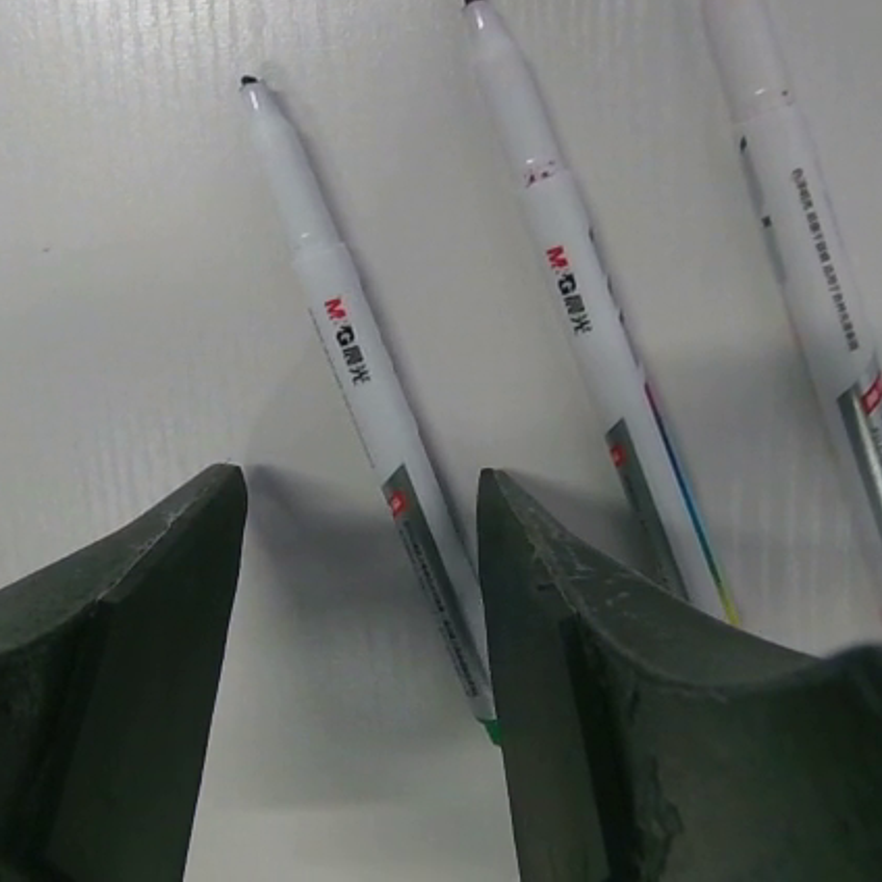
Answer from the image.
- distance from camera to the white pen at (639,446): 13.8 centimeters
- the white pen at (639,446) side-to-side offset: 4.1 centimeters to the right
